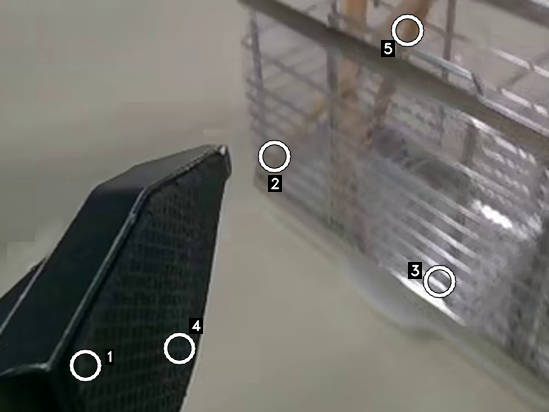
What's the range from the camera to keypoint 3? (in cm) 32.2cm
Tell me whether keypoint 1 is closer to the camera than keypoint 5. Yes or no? yes
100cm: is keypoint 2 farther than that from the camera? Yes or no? no
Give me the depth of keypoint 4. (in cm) 8.5cm
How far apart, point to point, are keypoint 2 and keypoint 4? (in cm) 31.7cm
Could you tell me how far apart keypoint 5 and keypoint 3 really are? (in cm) 12.0cm
